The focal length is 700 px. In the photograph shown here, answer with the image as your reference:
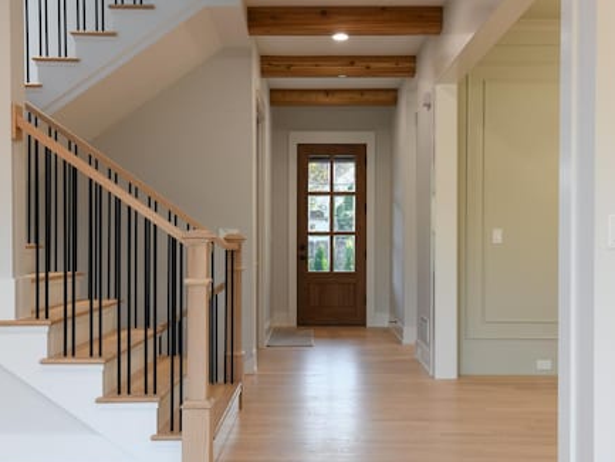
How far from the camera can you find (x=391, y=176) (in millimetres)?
8870

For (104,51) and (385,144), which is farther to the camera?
(385,144)

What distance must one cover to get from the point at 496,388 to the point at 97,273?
3.07 m

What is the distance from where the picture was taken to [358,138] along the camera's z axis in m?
8.93

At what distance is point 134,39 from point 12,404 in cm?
258

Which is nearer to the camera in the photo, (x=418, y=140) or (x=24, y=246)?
(x=24, y=246)

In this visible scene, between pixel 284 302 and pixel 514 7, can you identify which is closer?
pixel 514 7

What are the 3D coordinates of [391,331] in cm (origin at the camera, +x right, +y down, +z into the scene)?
(99, 119, 833)

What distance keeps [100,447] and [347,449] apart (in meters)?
1.26

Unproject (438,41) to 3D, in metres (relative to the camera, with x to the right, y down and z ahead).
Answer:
(1.02, -1.48, 5.55)

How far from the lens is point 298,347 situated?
7.13m

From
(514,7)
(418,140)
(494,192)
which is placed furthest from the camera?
(418,140)

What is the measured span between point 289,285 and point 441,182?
12.5 ft

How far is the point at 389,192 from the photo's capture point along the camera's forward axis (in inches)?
350

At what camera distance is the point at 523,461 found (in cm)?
350

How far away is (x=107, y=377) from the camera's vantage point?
10.6 feet

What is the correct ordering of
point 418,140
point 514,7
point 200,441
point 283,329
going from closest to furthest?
point 200,441 → point 514,7 → point 418,140 → point 283,329

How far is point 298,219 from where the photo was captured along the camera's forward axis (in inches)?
350

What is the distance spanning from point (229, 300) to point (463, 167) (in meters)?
2.14

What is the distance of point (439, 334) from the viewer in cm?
547

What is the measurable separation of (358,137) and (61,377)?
6.33m

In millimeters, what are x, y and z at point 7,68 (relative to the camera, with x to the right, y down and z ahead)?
(-1377, -744, 3142)

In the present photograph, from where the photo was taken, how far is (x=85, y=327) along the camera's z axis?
3670 mm
